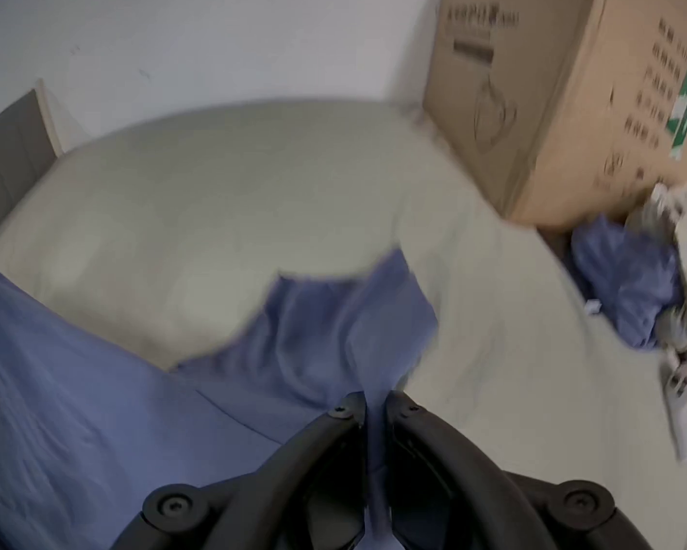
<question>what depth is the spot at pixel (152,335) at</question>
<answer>Estimated at 23.6 centimeters.</answer>
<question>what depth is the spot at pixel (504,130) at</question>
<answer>Estimated at 34.8 centimeters.</answer>
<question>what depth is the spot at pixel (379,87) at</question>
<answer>Estimated at 72.7 centimeters.</answer>
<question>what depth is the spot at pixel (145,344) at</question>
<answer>Estimated at 22.9 centimeters.</answer>
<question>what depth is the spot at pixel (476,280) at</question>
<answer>Estimated at 28.7 centimeters.</answer>
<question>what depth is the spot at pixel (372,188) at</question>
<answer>Estimated at 39.1 centimeters.</answer>
